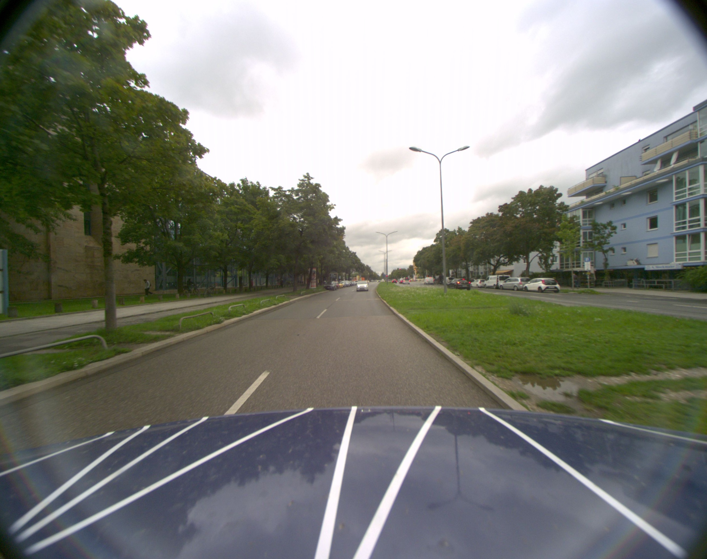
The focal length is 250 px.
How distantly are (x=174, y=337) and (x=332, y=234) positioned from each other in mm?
21690

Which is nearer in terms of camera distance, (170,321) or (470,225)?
(170,321)

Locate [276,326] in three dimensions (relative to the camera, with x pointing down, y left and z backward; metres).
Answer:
(1.66, 2.93, -9.23)

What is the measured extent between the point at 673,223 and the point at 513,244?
15.7m

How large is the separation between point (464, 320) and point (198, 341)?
796cm

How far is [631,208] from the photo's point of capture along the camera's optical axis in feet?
90.6

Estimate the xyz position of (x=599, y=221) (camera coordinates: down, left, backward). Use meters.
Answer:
(-7.83, -31.32, -31.83)

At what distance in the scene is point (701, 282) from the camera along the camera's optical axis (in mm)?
18881

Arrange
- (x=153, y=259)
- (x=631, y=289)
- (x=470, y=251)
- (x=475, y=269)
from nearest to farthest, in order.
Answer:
(x=153, y=259)
(x=631, y=289)
(x=470, y=251)
(x=475, y=269)

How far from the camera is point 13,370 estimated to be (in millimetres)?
4432

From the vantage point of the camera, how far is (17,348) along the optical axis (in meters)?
6.13

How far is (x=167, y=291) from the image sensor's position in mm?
30785

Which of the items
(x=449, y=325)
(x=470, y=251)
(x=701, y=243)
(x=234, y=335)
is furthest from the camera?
(x=470, y=251)

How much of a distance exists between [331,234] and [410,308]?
1775 cm

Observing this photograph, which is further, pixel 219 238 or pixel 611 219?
pixel 611 219

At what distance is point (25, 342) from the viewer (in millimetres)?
6748

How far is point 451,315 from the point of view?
30.8 feet

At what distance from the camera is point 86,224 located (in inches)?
974

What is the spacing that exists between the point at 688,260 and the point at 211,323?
36233 mm

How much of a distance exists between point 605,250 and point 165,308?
40498 mm

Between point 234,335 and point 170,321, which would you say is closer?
point 234,335

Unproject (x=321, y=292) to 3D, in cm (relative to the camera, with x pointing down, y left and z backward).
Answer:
(135, 435, -3274)

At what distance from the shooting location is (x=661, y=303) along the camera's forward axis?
1439cm
